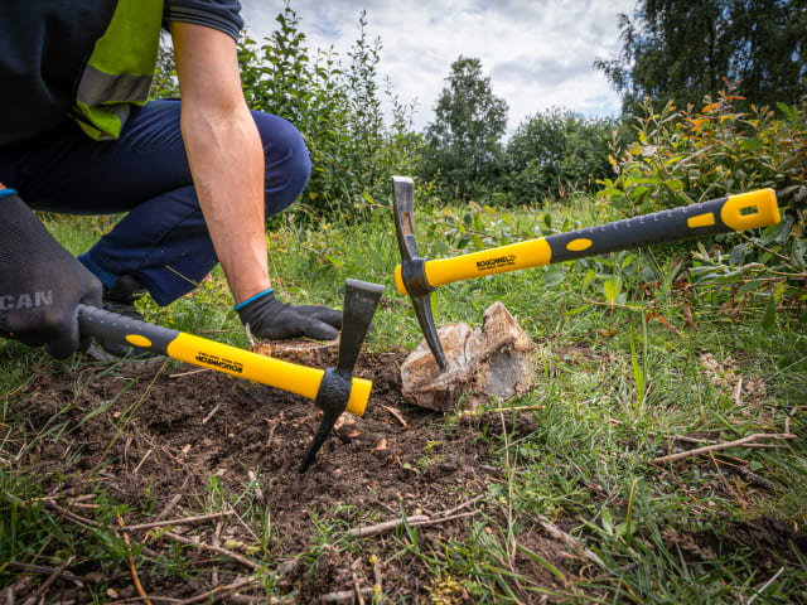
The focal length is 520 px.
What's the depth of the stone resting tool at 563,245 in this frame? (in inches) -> Somewhere near 21.0 inches.
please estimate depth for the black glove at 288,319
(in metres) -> It's 0.625 metres away.
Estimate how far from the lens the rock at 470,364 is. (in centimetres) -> Looks like 56.5 centimetres.
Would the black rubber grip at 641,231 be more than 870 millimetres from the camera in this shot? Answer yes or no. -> No.
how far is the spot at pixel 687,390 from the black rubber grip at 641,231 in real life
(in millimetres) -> Around 198 millimetres, point to point.
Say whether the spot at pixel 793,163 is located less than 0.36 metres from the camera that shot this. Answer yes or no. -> No.
